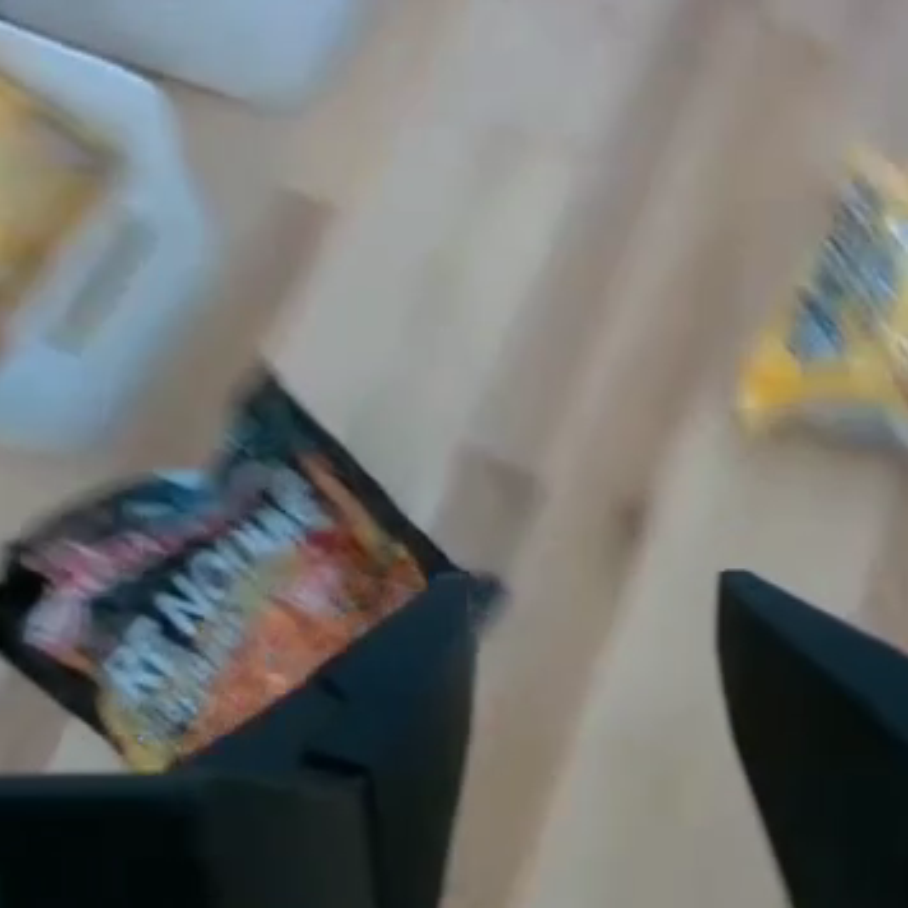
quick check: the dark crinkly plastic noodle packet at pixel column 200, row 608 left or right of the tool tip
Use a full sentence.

Relative to the gripper, the dark crinkly plastic noodle packet at pixel column 200, row 608 is on the left.

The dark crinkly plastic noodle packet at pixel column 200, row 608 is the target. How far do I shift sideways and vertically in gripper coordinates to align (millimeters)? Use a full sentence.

To line the gripper up with the dark crinkly plastic noodle packet at pixel column 200, row 608 in its own frame, it should move 111 millimeters left and 76 millimeters down.

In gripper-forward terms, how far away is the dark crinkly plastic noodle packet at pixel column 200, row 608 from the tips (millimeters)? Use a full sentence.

Only counting the approach direction, the dark crinkly plastic noodle packet at pixel column 200, row 608 is forward of the fingertip plane by 134 millimeters.

